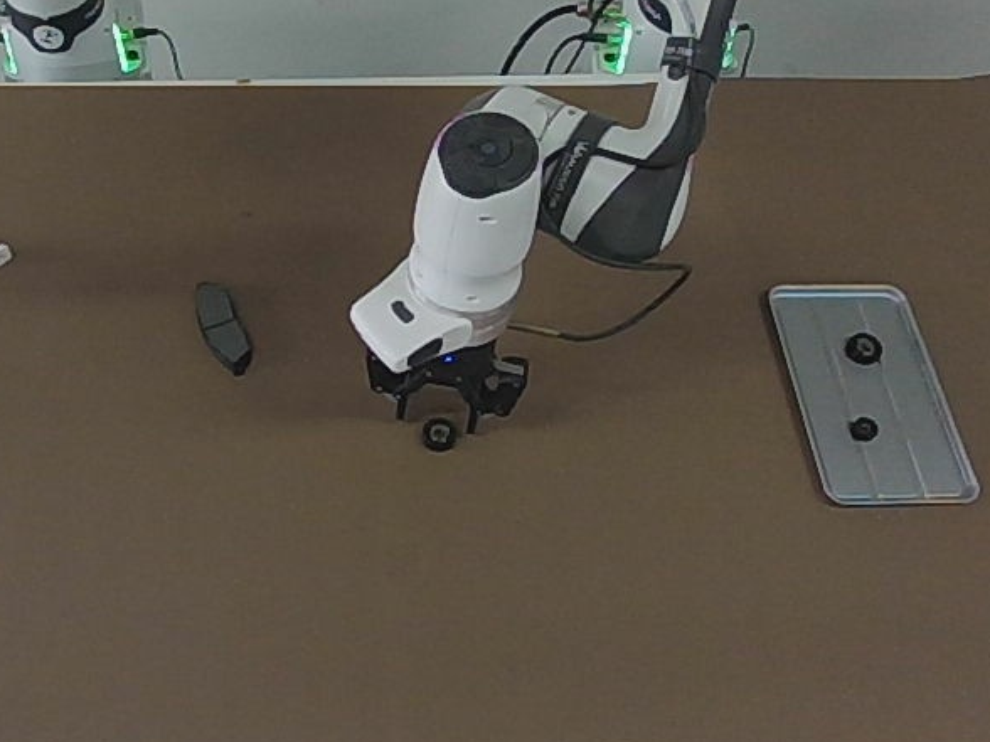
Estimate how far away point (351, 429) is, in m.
0.97
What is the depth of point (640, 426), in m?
0.98
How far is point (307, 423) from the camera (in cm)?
97.2
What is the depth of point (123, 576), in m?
0.89
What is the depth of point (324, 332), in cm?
103.8
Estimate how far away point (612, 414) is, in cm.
98.7
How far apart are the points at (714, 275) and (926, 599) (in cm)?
36.1
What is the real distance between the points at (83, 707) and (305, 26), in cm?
144.0
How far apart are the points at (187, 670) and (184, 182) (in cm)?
52.9
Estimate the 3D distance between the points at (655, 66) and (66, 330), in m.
0.82
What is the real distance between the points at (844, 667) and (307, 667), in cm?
44.2
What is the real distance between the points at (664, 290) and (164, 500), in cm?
54.4
